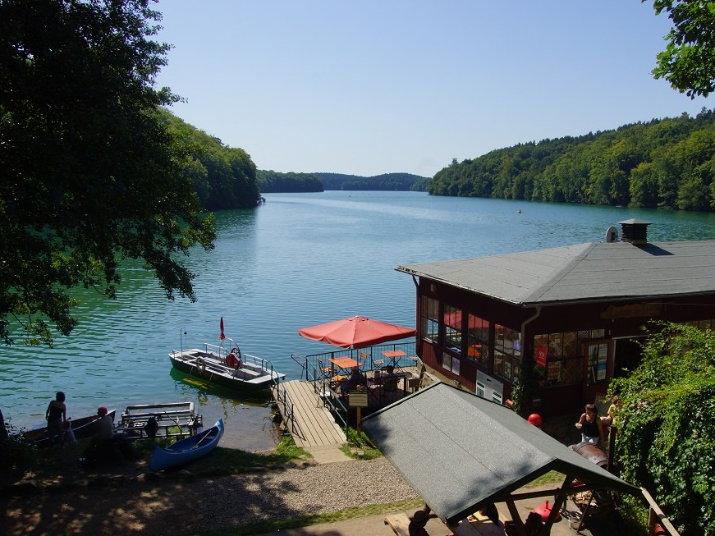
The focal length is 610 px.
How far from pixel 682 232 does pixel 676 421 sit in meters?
76.0

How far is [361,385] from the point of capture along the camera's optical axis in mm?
18206

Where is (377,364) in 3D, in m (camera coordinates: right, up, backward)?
(0.75, -3.63, -22.83)

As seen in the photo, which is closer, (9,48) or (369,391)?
(9,48)

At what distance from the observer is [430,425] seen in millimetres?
8211

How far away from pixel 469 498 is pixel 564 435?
9.71 m

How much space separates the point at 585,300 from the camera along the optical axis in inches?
589

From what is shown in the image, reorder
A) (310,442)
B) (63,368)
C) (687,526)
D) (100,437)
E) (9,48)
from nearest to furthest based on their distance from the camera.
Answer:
(687,526) < (9,48) < (100,437) < (310,442) < (63,368)

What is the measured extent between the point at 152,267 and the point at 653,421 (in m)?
11.0

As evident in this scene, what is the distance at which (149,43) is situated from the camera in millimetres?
13258

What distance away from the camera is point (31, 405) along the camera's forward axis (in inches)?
889

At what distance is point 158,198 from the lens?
43.0 ft

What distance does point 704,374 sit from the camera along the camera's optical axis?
8.53m

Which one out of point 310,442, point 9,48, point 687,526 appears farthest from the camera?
point 310,442

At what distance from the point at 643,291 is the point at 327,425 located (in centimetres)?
937

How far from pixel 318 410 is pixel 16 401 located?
12354 mm

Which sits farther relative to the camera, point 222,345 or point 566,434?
point 222,345

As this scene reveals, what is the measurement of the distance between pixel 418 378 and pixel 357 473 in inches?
235

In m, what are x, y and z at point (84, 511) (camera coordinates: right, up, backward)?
(-4.63, -4.13, -10.38)

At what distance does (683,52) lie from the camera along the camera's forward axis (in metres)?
13.6

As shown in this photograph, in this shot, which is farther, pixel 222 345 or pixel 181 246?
pixel 222 345

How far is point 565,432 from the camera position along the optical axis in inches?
603

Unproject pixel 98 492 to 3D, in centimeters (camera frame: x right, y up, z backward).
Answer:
(-475, -412, -1127)
